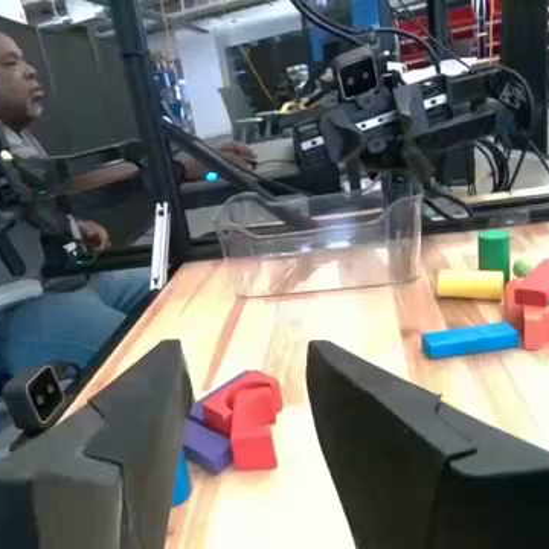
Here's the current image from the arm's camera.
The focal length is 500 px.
> Is a small leftward camera yaw a good way to centre the red bar block at (548,279)? Answer in JSON.
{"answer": "no"}
> If the gripper must avoid moving toward the blue bar block at (487,337), should it shift left or right in the camera image? Answer in JSON.
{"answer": "left"}
